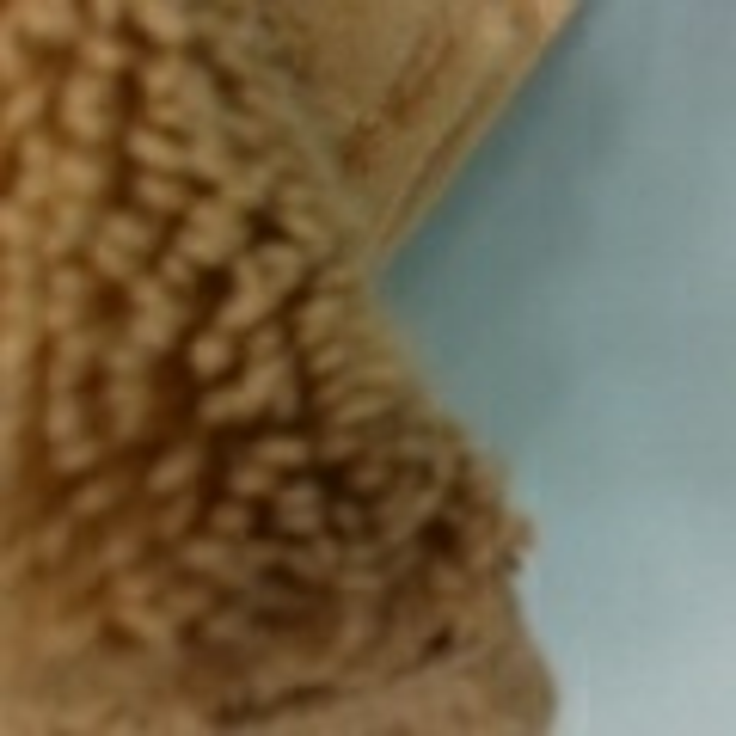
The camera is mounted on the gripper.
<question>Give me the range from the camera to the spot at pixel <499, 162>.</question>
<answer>110 mm</answer>
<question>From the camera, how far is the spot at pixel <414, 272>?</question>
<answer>117 mm</answer>
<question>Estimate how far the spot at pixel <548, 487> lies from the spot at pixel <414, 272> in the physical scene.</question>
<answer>33 mm</answer>
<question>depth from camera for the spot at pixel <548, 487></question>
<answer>122 mm</answer>
